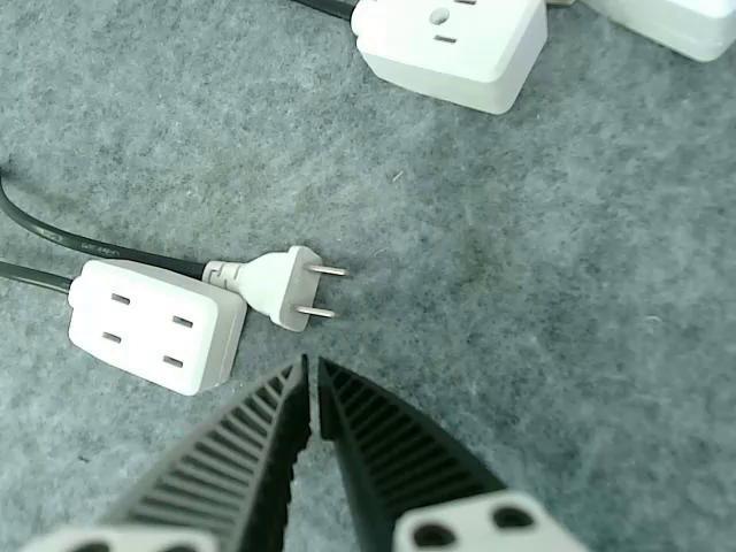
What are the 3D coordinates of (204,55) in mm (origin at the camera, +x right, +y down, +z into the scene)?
(-59, -81, 192)

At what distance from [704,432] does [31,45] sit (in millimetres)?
282

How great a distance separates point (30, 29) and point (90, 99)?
0.189ft

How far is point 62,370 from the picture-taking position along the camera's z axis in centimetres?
18.5

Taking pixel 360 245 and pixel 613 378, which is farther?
pixel 360 245

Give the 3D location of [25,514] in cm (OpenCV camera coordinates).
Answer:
(-11.8, 8.3, 17.9)

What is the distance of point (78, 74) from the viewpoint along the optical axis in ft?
0.690

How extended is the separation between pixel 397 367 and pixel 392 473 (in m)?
0.063

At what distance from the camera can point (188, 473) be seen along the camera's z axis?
0.284 ft

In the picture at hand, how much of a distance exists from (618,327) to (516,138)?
0.194ft

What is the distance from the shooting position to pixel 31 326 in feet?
0.634

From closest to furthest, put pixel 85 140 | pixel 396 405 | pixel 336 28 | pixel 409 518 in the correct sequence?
pixel 409 518 → pixel 396 405 → pixel 336 28 → pixel 85 140

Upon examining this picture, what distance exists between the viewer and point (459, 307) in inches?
5.76

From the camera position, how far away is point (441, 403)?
0.470 feet

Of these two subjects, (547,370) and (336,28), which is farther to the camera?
(336,28)

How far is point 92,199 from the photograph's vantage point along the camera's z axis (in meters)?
0.196

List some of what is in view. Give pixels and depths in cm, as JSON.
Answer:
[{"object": "loose white two-prong plug", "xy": [277, 289], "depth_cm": 14.9}, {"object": "white socket block", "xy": [156, 326], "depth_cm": 15.1}]

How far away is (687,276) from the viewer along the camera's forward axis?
131 millimetres
